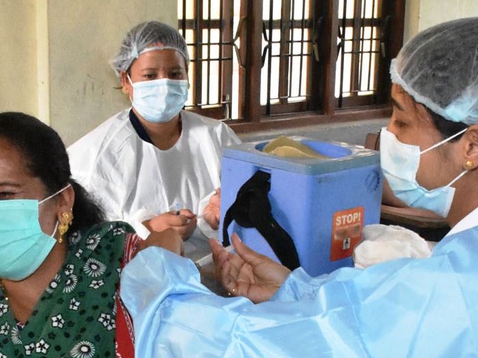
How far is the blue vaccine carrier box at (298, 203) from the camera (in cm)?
143.6
